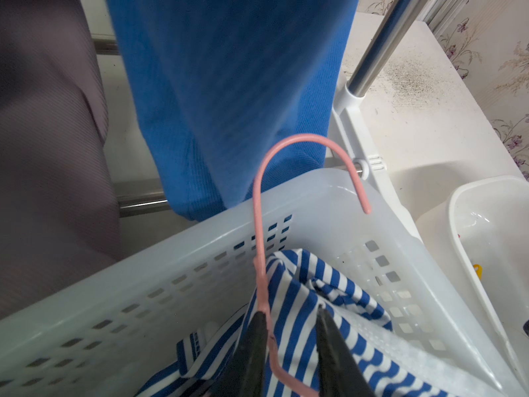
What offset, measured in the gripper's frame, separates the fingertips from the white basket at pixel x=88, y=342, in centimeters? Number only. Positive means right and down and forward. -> [-9.0, 1.0, -0.3]
